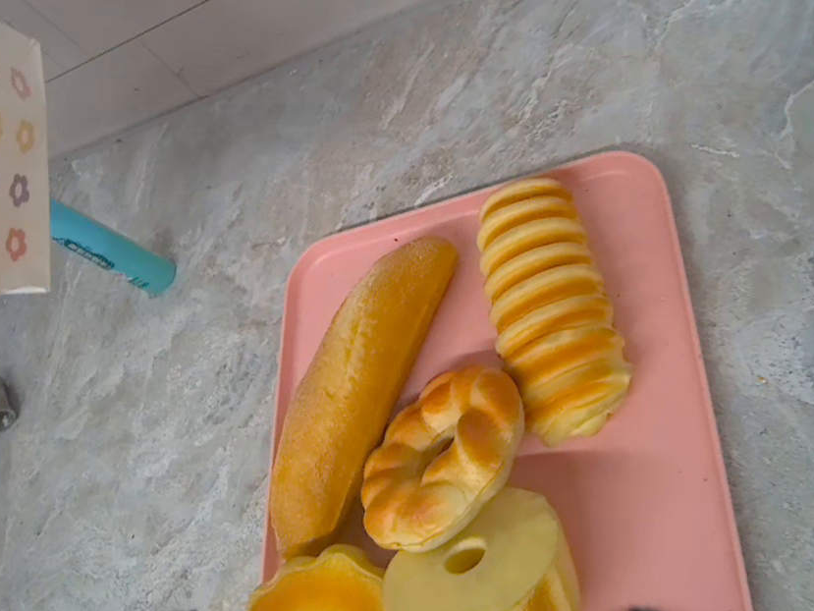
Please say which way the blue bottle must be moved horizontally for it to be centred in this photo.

Right

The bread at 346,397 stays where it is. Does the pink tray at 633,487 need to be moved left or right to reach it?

Left

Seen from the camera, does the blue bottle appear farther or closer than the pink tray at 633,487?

Farther

